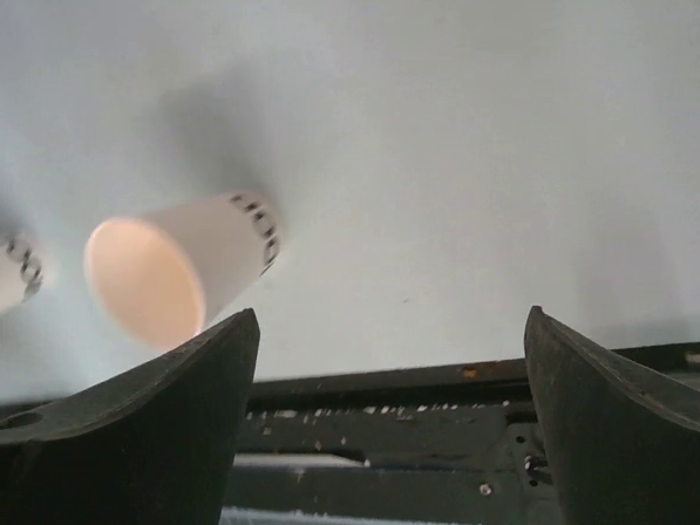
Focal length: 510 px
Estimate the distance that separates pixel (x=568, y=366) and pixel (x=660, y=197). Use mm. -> 210
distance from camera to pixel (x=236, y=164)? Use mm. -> 388
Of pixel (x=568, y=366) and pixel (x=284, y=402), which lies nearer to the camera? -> pixel (x=568, y=366)
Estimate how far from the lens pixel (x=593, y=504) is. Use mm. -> 95
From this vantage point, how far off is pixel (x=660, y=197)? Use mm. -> 267
